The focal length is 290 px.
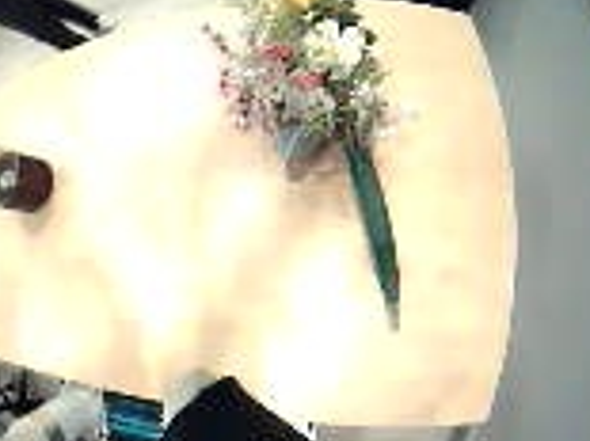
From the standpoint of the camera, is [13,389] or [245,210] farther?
[13,389]

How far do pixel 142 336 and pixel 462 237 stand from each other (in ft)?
1.82

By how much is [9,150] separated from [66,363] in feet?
1.47

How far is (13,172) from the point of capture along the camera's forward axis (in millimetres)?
346

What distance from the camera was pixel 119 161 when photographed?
0.45 metres

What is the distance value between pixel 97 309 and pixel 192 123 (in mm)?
380

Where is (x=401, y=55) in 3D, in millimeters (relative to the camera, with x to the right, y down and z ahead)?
(196, -287, 478)

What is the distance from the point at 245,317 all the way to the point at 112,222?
0.29 metres

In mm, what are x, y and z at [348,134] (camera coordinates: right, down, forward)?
(71, -110, 382)

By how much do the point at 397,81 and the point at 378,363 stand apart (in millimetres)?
449

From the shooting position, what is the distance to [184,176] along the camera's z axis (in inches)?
17.74

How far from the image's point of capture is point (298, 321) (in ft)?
1.40

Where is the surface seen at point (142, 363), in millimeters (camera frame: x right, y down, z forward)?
(-260, 249, 412)

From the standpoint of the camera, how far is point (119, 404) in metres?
0.45

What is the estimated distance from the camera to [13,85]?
483 millimetres

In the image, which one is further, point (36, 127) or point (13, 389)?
point (13, 389)

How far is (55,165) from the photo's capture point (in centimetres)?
45.5

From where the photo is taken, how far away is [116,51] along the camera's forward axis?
0.48 meters

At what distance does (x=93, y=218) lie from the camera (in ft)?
1.45

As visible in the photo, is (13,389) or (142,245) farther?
(13,389)

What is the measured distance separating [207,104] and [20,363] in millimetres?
708
